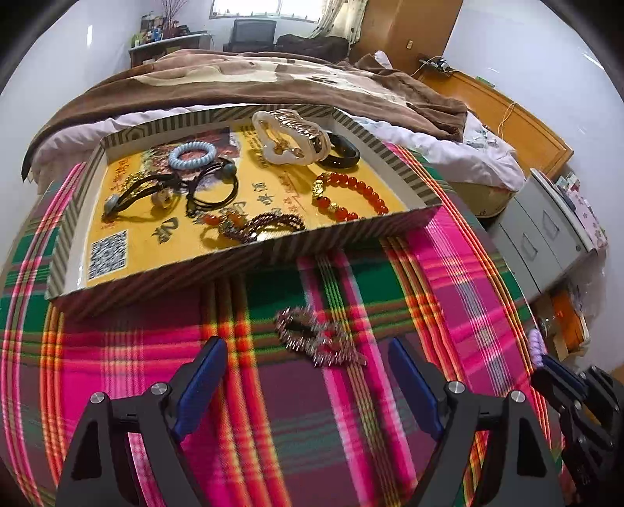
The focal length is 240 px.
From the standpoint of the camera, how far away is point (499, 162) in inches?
27.87

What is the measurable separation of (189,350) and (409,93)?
1.596 meters

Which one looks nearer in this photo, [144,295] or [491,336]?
[144,295]

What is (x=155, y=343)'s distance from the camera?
11.7 centimetres

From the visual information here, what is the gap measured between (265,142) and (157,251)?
6.30 inches

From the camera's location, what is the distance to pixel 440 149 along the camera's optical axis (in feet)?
1.952

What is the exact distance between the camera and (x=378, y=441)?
0.111 m

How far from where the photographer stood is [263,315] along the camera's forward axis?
0.144 m

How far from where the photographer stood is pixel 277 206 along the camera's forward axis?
193 mm

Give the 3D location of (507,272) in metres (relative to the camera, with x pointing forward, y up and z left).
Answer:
(0.228, 0.000, -0.252)

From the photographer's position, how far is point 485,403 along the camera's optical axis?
0.061 metres

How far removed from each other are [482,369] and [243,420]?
0.183 metres

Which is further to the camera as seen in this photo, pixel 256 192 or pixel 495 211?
pixel 495 211

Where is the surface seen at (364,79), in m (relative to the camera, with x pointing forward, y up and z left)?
(1.058, 1.157, -0.326)

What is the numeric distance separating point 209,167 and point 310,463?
24.4 centimetres

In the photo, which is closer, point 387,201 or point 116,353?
point 116,353

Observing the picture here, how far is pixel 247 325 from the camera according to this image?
13.8 cm

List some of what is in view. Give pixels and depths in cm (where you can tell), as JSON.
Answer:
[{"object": "striped tray", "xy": [241, 257], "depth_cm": 13.5}, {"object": "blue spiral tie", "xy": [192, 153]}, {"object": "dark beaded bracelet", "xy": [318, 339]}, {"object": "red bead bracelet", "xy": [351, 193]}]
